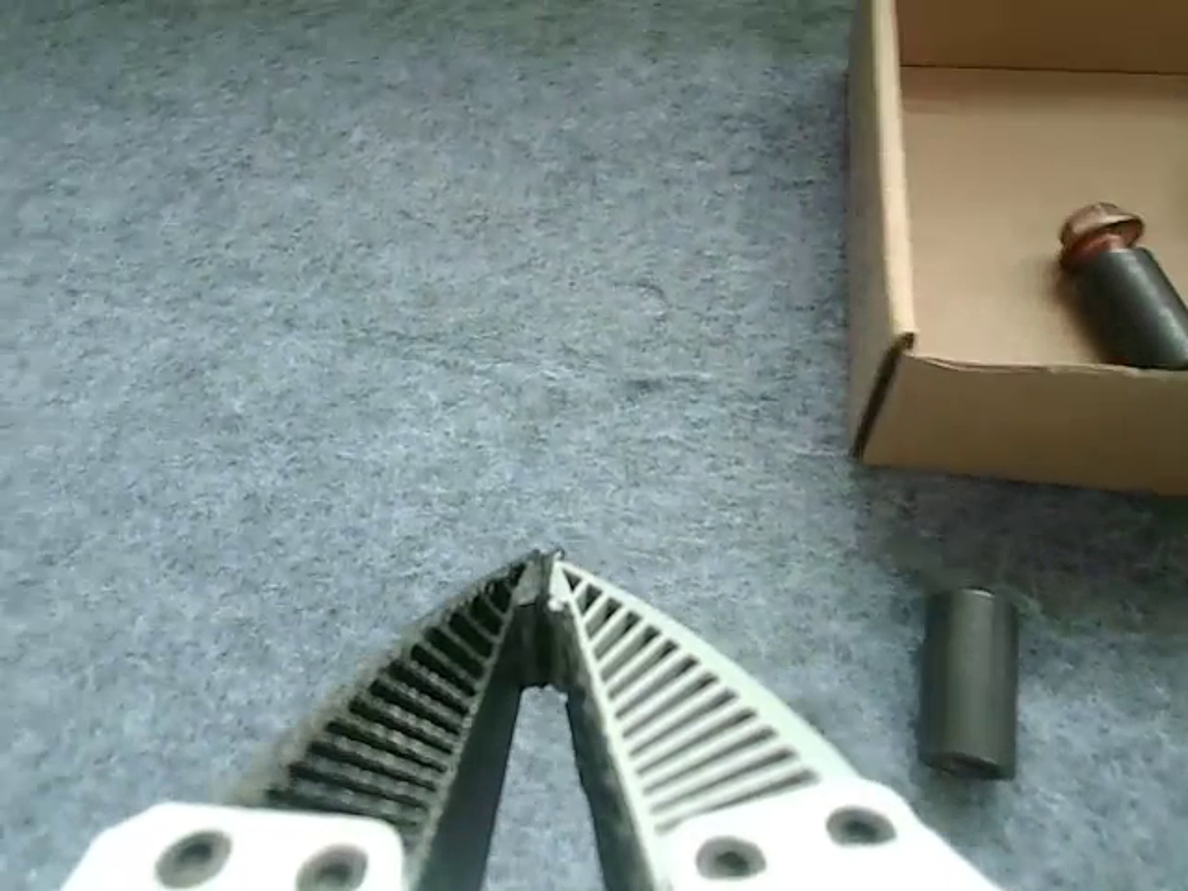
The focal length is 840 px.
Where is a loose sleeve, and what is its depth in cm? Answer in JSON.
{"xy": [969, 678], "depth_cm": 16.8}
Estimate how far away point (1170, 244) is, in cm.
23.1
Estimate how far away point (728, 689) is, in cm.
9.7
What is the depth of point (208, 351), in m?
0.251
